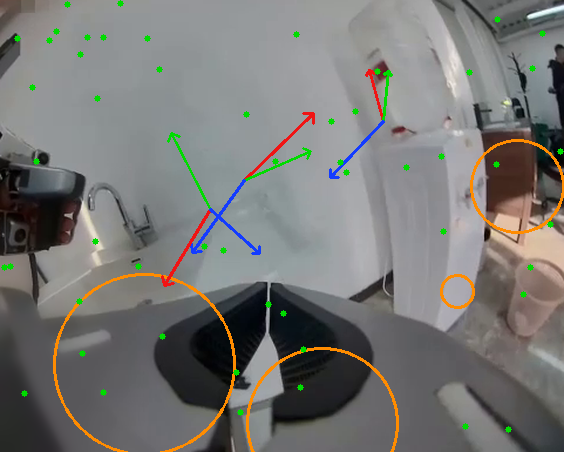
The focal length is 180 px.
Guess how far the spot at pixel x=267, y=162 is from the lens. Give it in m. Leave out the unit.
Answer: 0.655
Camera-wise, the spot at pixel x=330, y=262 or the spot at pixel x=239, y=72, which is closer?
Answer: spot at pixel x=239, y=72
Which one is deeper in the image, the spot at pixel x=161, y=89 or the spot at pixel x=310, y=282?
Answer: spot at pixel x=310, y=282
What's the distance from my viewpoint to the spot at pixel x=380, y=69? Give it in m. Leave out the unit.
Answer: 0.399
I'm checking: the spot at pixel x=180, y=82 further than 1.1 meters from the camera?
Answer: no
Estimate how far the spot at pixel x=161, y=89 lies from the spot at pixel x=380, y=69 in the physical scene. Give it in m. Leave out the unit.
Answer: 0.799
